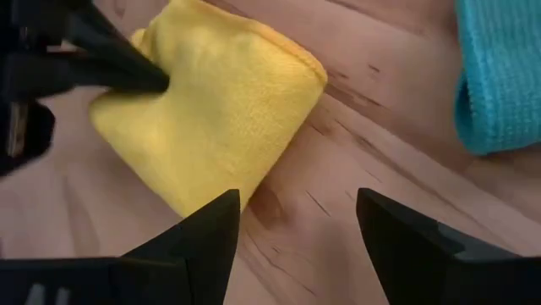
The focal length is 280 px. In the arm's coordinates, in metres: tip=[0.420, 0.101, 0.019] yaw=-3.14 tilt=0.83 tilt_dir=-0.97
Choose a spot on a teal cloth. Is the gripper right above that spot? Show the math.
Teal cloth: pixel (499, 94)
Where the gripper would land: (330, 207)
Gap right in the image ~ 0.070 m
Gap up in the image ~ 0.031 m
Image right, in the arm's axes = (cos(yaw), sin(yaw)) = (cos(-3.14), sin(-3.14)) = (-1.000, -0.002)
Image up, in the arm's axes = (-sin(yaw), cos(yaw)) = (0.002, -1.000)
Move = gap right * image right + gap up * image up = 0.070 * (-1.000, -0.002) + 0.031 * (0.002, -1.000) = (-0.070, -0.031) m
Target = tip + move = (0.420, 0.101) + (-0.070, -0.031) = (0.350, 0.070) m
Distance to move = sqrt((-0.070)**2 + (-0.031)**2) = 0.077 m
Lined up (within 0.02 m)? 0.077 >= 0.02, so no
